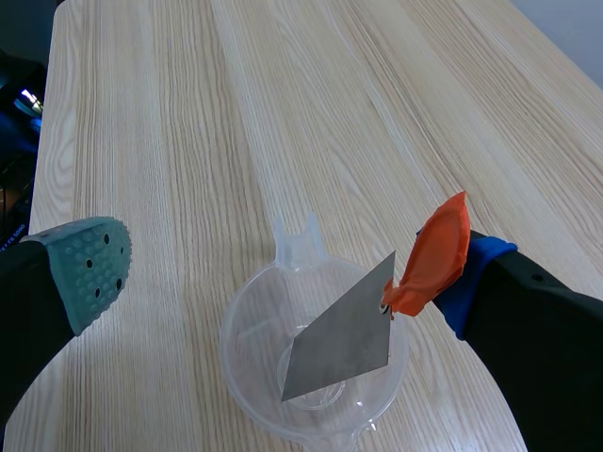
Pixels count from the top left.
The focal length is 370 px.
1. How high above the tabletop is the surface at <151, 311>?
0.000 metres
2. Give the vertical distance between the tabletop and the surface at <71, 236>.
0.196 metres
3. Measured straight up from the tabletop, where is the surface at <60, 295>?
0.190 metres
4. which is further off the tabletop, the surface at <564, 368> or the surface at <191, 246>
The surface at <564, 368>
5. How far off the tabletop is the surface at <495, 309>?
0.187 metres
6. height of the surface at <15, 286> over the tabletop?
0.202 metres
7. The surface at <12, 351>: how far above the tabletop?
0.195 metres
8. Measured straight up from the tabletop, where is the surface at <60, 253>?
0.196 metres
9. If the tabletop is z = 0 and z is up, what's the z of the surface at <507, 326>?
0.189 metres
